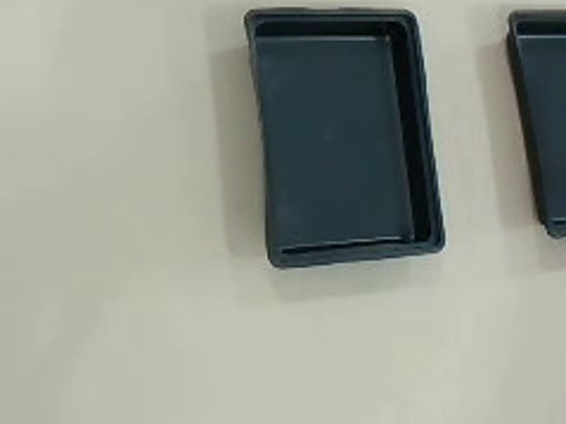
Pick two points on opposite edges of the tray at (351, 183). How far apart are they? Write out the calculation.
True span ≈ 12.6 cm
Opposite edges: (263, 140), (426, 123)
Span in the image = √((426 - 263)² + (140 - 123)²) = 164 px
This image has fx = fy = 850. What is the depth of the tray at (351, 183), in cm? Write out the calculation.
Depth = focal length × true span / span in the image = 850 × 12.6 / 164 = 65.3 cm
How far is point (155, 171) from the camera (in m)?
0.611
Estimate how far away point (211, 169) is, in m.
0.622
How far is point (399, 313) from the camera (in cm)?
65.4
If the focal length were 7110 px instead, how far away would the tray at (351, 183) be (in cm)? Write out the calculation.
Depth = focal length × true span / span in the image = 7110 × 12.6 / 164 = 546.3 cm
